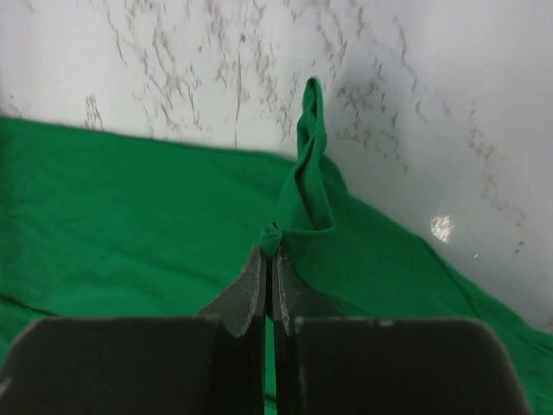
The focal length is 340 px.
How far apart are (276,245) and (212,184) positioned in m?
0.150

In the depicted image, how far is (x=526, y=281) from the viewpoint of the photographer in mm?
214

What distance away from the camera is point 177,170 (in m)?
0.290

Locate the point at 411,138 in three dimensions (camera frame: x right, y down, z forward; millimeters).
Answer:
(91, -46, 223)

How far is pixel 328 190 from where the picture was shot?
0.780ft

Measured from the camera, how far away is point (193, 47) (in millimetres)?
267

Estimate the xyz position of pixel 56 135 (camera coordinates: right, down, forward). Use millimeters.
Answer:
(-217, -73, 333)

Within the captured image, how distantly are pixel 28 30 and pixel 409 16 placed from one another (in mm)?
346

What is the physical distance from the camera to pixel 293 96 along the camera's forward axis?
24.5cm

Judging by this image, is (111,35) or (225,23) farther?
(111,35)

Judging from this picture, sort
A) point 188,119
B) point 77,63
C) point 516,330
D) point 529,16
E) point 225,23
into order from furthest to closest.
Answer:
point 77,63 → point 188,119 → point 225,23 → point 516,330 → point 529,16

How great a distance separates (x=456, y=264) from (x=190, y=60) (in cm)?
25.0

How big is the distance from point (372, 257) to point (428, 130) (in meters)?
0.092

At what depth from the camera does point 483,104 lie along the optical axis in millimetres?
205

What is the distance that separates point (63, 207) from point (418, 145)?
0.338m

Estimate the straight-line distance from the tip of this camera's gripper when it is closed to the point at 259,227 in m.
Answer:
0.119

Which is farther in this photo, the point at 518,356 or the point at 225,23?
the point at 225,23

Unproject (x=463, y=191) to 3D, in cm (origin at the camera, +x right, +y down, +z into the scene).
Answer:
(12.2, -1.1, 21.8)

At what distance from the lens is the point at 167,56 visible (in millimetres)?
276

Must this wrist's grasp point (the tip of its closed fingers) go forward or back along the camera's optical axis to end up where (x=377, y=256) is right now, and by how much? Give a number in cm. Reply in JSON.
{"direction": "forward", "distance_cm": 8.8}

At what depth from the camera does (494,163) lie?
0.685 feet

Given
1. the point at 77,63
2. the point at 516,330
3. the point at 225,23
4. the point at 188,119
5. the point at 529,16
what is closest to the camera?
the point at 529,16

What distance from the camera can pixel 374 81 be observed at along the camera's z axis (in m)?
0.225

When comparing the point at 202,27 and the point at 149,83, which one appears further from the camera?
the point at 149,83

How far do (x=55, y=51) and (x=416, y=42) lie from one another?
1.045 ft

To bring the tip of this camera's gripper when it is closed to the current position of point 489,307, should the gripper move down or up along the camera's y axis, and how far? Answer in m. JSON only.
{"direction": "down", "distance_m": 0.044}

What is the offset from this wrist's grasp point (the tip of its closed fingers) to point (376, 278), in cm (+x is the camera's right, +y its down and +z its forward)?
(7.4, 2.9, 9.1)
